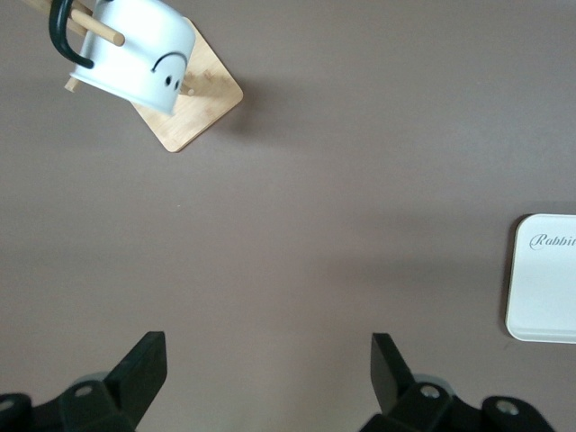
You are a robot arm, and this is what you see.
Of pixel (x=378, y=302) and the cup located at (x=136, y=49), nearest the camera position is the cup located at (x=136, y=49).
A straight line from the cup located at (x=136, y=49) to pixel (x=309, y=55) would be 34cm long.
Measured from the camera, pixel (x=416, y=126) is 57cm away.
